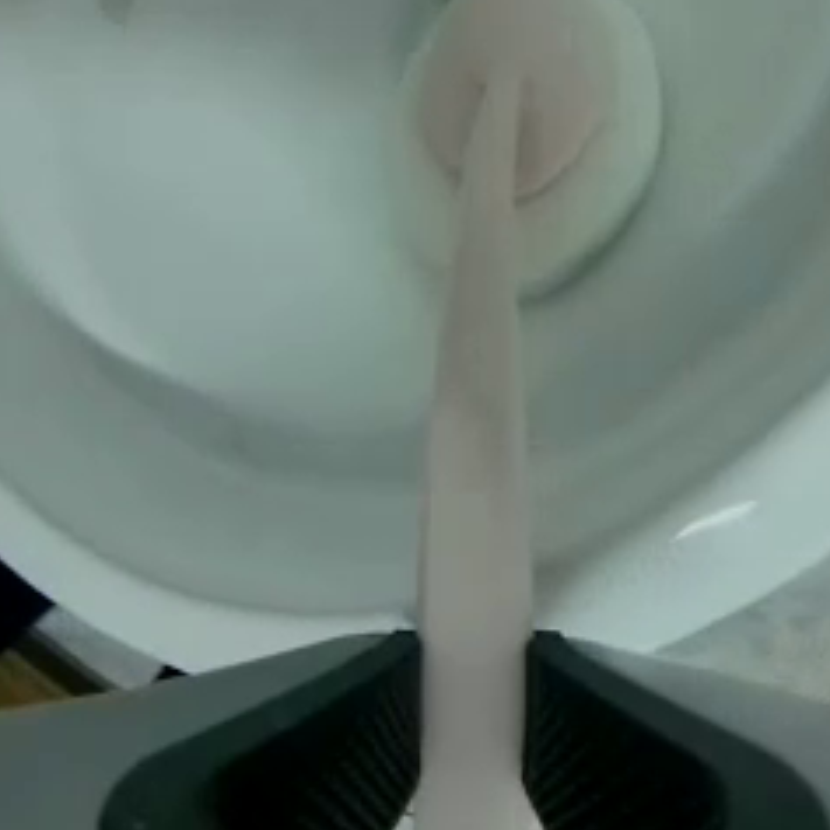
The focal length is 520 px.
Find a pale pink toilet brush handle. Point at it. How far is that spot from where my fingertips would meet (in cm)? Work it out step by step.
Where the fingertips would meet: pixel (452, 628), depth ~ 10.7 cm
Pale pink toilet brush handle: pixel (474, 572), depth ~ 10.7 cm
Ahead = object depth - fingertip depth = 10.7 - 10.7 = 0.0 cm
Right of the fingertips ~ 0.5 cm
Down from the fingertips ~ -1.2 cm
Total distance = sqrt(ahead**2 + right**2 + down**2) = sqrt(0.0**2 + 0.5**2 + (-1.2)**2) = 1.3 cm
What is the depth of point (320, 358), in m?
0.198
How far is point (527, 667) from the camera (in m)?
0.099
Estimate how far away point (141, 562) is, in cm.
13.5
